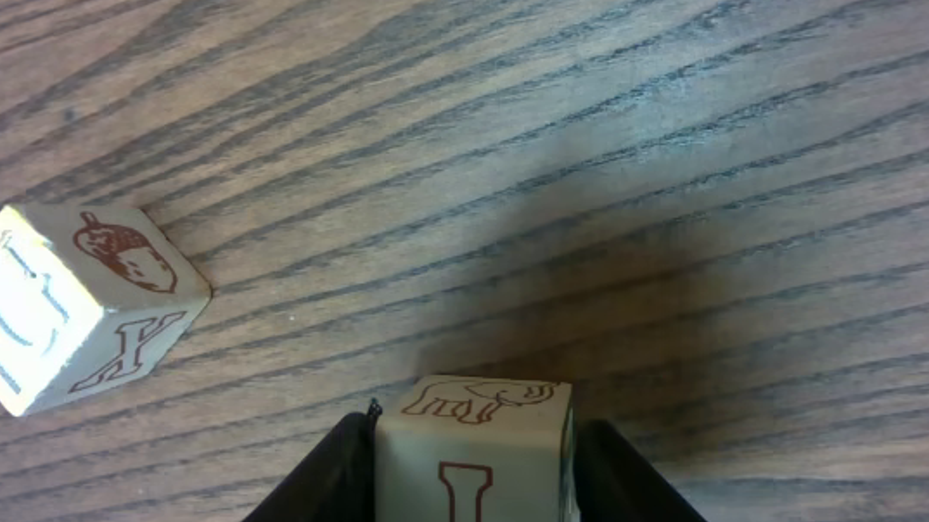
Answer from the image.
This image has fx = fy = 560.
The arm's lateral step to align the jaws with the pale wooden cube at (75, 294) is 3.0in to the left.
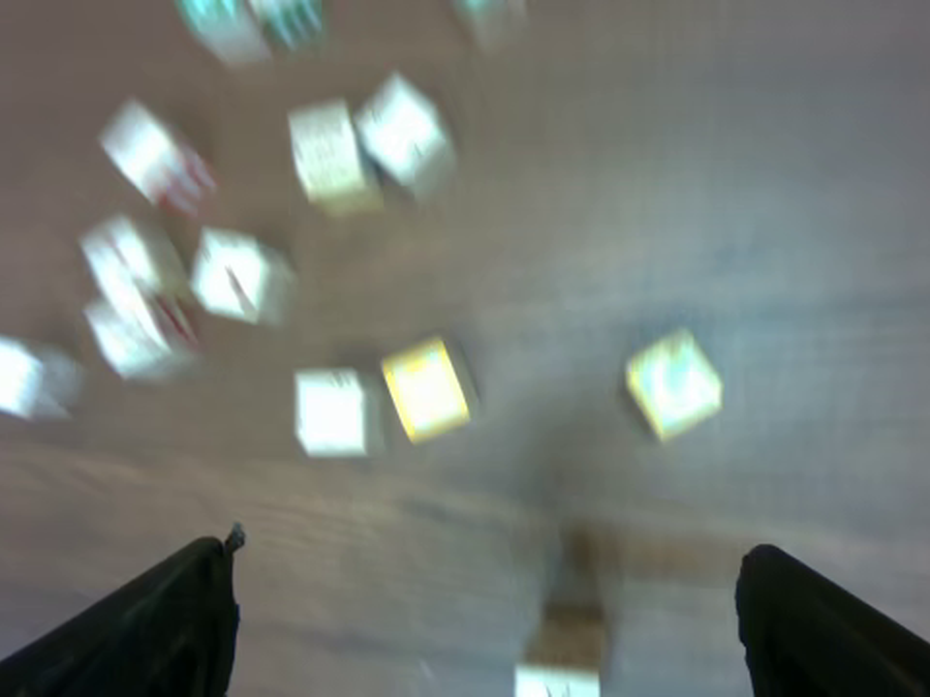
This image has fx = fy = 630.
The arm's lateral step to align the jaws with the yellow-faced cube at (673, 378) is 2.7in to the right.
